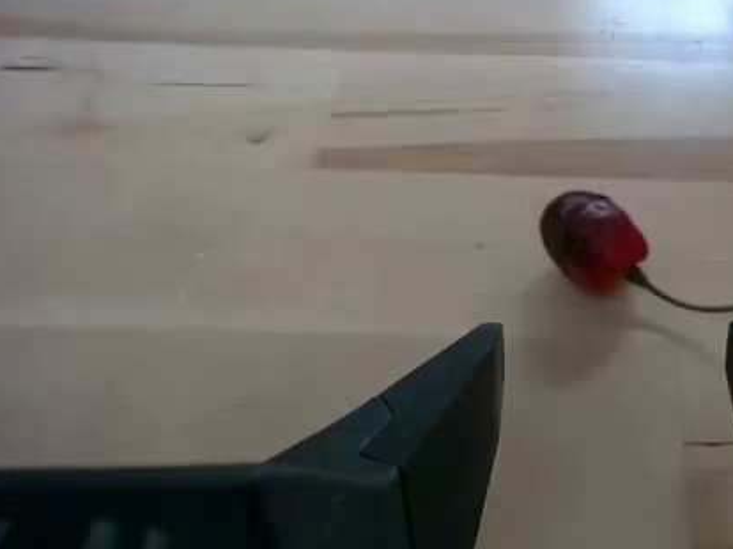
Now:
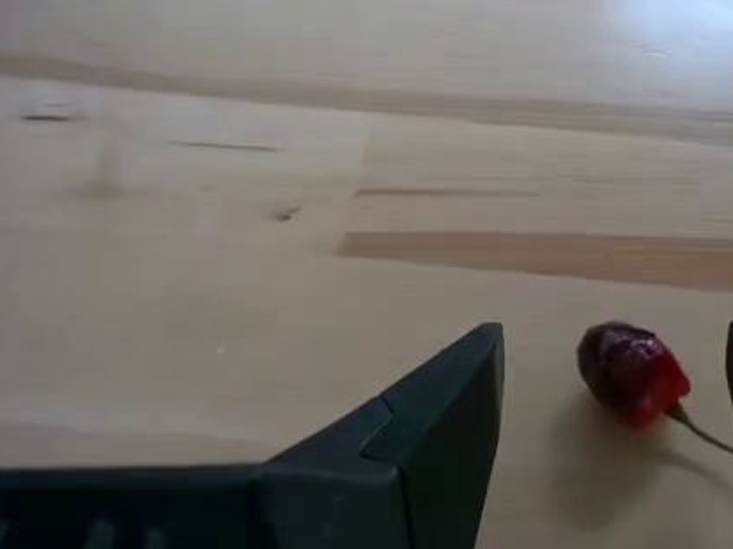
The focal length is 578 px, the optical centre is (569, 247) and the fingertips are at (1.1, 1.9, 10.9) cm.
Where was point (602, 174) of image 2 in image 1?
[565, 90]
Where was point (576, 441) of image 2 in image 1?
[544, 311]
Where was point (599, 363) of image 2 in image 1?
[559, 226]
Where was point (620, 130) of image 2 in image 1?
[582, 54]
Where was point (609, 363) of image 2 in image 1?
[568, 225]
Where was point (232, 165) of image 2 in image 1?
[208, 100]
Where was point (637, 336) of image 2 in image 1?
[592, 200]
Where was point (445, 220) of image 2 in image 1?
[415, 135]
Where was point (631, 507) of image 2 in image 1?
[600, 367]
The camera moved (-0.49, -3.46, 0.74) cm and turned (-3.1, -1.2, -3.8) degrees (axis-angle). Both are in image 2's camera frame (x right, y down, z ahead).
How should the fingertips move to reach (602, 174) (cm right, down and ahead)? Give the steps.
In image 1: (565, 90)
Lens distortion: small
Corrected for the turn = (565, 90) rotated by (3.1, 1.2, 3.8) degrees = (589, 56)
Parallax in y = 56 - 174 = -118 px
Pixels from centre = 56 - 247 = -191 px
Depth = (focal length * move down - pixels from centre * move ahead) / parallax = (578 * (-3.46) - (-191) * 0.74) / (-118) = (-1999.88 - (-141.34)) / (-118) = -1858.54 / (-118) = 15.8 cm
Right of the camera = (x - centre x) * depth / focal length = (602 - 569) * 15.8 / 578 = 0.9 cm
Down from the camera = (y - centre y) * depth / focal length = (174 - 247) * 15.8 / 578 = -2.0 cm
From the fingertips = (right, down, depth) - fingertips = (0.9, -2.0, 15.8) - (1.1, 1.9, 10.9) = (-0.2, -3.9, 4.9) cm
Between the fingers? no
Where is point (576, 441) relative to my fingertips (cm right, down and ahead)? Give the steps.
In image 1: (544, 311)
Lens distortion: small
Corrected for the turn = (544, 311) rotated by (3.1, 1.2, 3.8) degrees = (553, 278)
Parallax in y = 278 - 441 = -163 px
Pixels from centre = 278 - 247 = 31 px
Depth = (focal length * move down - pixels from centre * move ahead) / parallax = (578 * (-3.46) - 31 * 0.74) / (-163) = (-1999.88 - 22.94) / (-163) = -2022.82 / (-163) = 12.4 cm
Right of the camera = (x - centre x) * depth / focal length = (576 - 569) * 12.4 / 578 = 0.2 cm
Down from the camera = (y - centre y) * depth / focal length = (441 - 247) * 12.4 / 578 = 4.2 cm
From the fingertips = (right, down, depth) - fingertips = (0.2, 4.2, 12.4) - (1.1, 1.9, 10.9) = (-0.9, 2.3, 1.5) cm
Between the fingers? no
